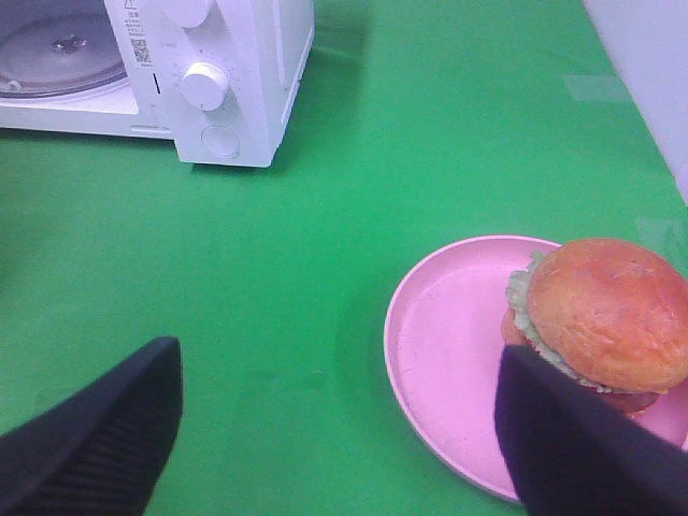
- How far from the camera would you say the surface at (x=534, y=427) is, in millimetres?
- 104 millimetres
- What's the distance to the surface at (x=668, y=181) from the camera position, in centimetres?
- 54.1 centimetres
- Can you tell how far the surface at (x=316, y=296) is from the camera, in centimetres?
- 44.0 centimetres
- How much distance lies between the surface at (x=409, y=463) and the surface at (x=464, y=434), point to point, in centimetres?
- 4.3 centimetres
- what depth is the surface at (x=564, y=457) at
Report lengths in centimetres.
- 9.3 centimetres
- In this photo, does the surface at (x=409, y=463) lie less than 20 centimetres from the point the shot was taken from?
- nope
